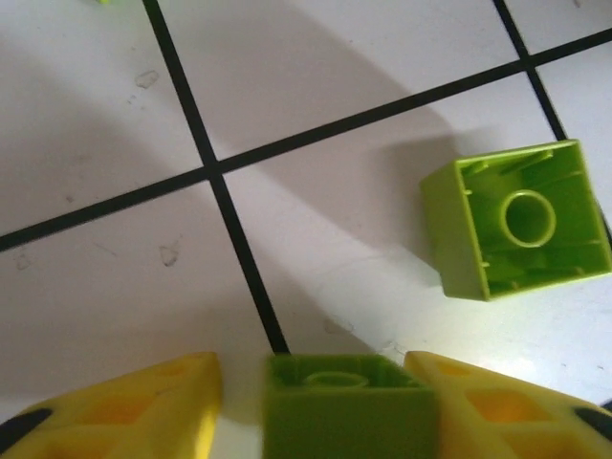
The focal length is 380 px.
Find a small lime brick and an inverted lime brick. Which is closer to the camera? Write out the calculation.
Small lime brick: at (349, 411), depth ≈ 6.7 cm
Inverted lime brick: at (516, 220), depth ≈ 9.2 cm
Compare the depths: 6.7 < 9.2
Closer: small lime brick
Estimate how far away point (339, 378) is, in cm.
8.1
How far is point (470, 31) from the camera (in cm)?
11.4
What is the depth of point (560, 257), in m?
0.093
